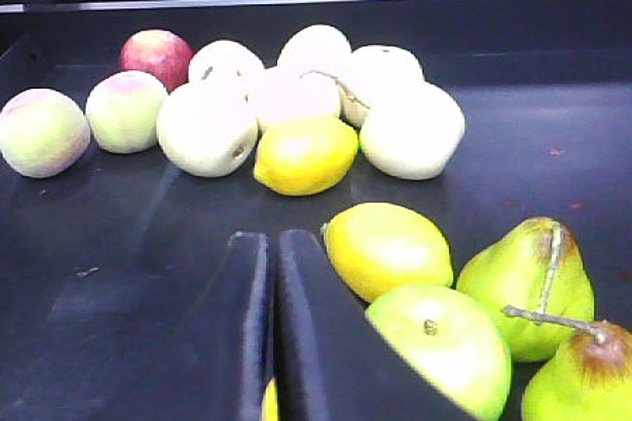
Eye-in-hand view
How far does the lemon located at (303,156) sit to either side of the jaws, in millimeters?
Answer: Right: 33 mm
find the forward offset of the lemon located at (303,156) from the fingertips along the gripper's axis
In millimeters, please.
Answer: 397 mm
